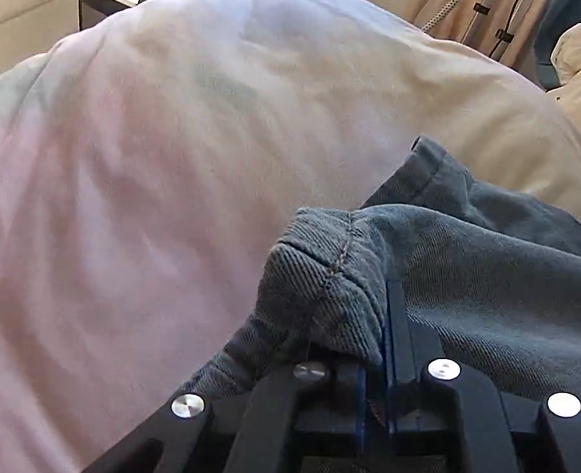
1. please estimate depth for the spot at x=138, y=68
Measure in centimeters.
about 19.0 centimetres
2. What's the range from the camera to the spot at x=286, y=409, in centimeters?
about 7.1 centimetres
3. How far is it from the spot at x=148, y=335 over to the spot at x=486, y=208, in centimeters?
about 17.8 centimetres
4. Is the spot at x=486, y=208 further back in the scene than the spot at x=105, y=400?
yes
